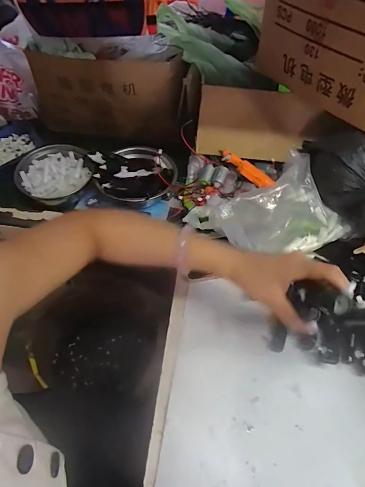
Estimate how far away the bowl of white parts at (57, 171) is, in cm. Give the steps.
Endpoints: (13, 175), (91, 175)
True span ≈ 15.2 cm
Span in the image = 91 − 13 = 78 px
Focal length ≈ 320 px
Distance = focal length × true span / span in the image = 320 × 15.2 / 78 = 62.4 cm
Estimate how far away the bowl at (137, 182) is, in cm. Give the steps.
Endpoints: (93, 174), (177, 174)
True span ≈ 16.4 cm
Span in the image = 177 − 93 = 84 px
Distance = focal length × true span / span in the image = 320 × 16.4 / 84 = 62.5 cm
